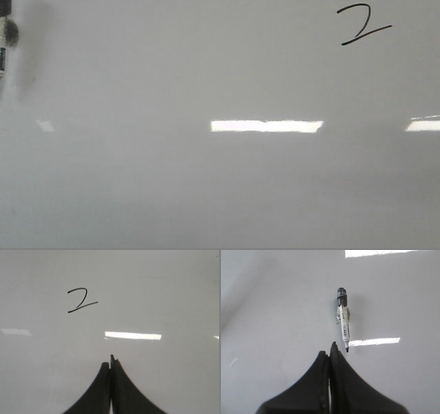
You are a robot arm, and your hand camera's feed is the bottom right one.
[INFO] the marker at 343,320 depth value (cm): 35.1
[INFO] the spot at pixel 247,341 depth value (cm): 37.1
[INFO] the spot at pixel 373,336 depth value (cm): 36.7
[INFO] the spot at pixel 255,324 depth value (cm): 37.8
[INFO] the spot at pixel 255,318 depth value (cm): 38.1
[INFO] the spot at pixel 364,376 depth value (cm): 35.1
